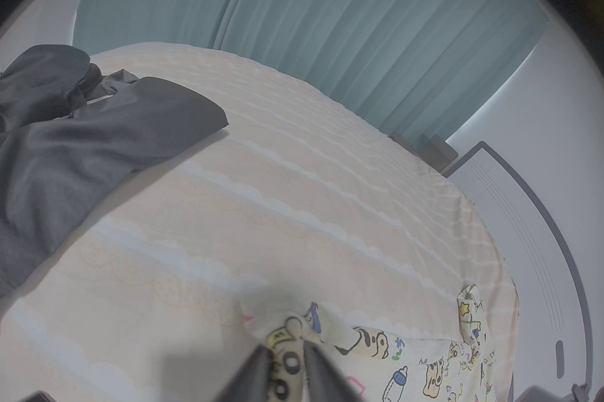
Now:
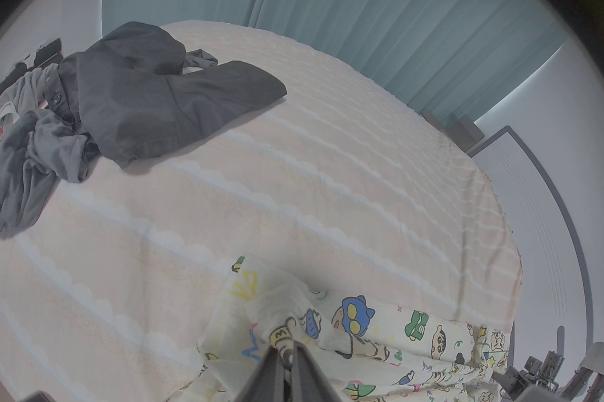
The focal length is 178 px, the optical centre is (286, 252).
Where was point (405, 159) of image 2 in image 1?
[399, 206]
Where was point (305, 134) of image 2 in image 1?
[255, 201]
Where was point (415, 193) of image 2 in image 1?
[419, 259]
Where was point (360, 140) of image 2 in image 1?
[344, 192]
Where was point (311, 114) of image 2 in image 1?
[269, 156]
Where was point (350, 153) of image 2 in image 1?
[334, 223]
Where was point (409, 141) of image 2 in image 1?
[395, 176]
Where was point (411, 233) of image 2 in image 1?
[424, 340]
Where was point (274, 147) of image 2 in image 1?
[185, 251]
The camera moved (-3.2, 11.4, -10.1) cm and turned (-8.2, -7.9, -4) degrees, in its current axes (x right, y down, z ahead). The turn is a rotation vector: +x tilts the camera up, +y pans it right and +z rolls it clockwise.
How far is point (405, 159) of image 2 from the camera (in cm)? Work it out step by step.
Same point in image 1: (399, 206)
Lens distortion: too large to triangulate
Depth by eye ≈ 34.2 cm
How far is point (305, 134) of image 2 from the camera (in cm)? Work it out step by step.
Same point in image 1: (255, 201)
Lens distortion: too large to triangulate
Depth by eye ≈ 23.8 cm
